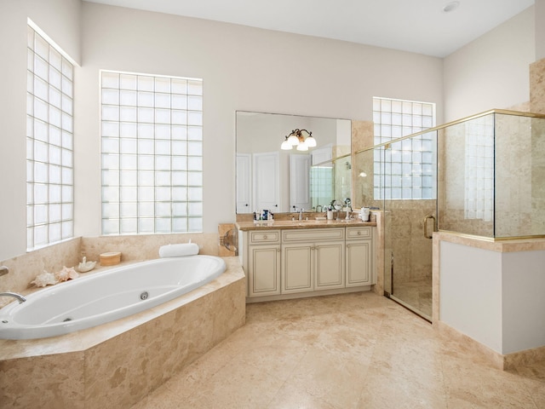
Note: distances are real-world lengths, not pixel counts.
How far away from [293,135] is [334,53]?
120 cm

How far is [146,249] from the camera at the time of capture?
2.89 m

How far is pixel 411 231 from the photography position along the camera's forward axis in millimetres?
2881

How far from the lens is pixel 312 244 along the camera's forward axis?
9.37 feet

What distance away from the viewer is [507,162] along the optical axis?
6.26 feet

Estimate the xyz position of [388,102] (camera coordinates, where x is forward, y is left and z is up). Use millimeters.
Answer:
(3689, -1576, 1380)

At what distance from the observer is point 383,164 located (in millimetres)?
3115

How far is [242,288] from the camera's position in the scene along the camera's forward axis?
2.30m

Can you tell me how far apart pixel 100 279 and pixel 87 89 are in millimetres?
1885

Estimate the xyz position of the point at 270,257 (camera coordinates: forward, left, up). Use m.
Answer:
(2.73, 0.02, -0.53)

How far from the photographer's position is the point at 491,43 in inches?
124

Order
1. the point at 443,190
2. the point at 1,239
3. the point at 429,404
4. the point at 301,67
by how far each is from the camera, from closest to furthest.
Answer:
1. the point at 429,404
2. the point at 1,239
3. the point at 443,190
4. the point at 301,67

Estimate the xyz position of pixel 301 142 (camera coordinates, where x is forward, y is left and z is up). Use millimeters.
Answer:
(3240, -350, 735)

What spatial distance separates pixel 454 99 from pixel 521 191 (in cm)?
220

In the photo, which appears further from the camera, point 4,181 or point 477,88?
point 477,88

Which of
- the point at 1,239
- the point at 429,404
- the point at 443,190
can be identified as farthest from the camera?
the point at 443,190

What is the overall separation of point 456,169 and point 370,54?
2.05 meters

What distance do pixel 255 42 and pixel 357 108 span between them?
1.48 metres

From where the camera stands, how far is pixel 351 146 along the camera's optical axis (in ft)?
11.5

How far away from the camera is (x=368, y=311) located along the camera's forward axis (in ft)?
8.65

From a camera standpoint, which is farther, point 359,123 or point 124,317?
point 359,123

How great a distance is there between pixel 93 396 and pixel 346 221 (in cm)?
262

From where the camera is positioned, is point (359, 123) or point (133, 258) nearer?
point (133, 258)
